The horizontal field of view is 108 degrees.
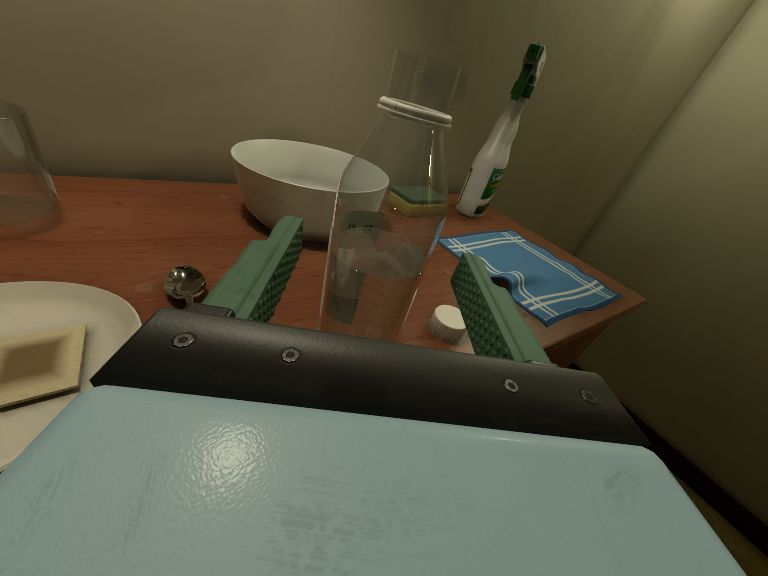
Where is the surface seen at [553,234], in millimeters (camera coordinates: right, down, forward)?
(677, -214, 1123)

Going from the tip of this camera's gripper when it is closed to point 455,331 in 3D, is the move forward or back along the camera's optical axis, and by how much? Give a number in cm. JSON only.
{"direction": "forward", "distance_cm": 10.1}

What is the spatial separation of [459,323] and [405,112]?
0.189m

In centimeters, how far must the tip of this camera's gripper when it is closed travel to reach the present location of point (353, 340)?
9.2

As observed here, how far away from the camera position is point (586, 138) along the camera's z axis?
2.755 feet

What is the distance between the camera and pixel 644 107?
2.926 feet

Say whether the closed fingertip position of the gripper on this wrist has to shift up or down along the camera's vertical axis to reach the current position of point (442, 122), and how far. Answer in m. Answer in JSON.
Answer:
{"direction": "up", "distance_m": 0.048}

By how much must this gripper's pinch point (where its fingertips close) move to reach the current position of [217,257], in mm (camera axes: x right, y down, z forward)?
(-166, -11, 130)

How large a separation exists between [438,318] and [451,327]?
0.014 metres

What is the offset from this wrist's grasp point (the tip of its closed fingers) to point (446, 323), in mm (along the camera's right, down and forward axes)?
(57, 51, 102)

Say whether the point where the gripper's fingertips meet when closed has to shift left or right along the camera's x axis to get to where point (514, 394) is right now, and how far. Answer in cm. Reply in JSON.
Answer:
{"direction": "right", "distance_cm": 3.1}

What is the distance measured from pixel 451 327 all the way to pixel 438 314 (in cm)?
1.8

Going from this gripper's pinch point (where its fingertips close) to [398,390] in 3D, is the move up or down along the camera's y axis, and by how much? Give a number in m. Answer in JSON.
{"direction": "down", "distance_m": 0.040}

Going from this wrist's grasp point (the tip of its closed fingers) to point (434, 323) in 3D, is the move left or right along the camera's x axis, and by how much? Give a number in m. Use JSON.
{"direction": "right", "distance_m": 0.048}

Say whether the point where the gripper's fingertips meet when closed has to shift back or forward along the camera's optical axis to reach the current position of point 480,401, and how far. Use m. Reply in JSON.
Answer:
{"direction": "back", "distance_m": 0.091}

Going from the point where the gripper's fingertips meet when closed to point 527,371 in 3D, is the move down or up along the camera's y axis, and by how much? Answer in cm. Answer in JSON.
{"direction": "down", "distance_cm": 4.0}

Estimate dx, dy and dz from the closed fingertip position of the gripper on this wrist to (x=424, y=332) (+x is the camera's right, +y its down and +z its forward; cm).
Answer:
(3.9, 6.1, 11.4)

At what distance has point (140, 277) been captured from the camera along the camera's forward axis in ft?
0.779

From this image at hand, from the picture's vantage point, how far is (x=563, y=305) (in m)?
0.366

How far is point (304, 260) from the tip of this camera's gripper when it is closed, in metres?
0.184
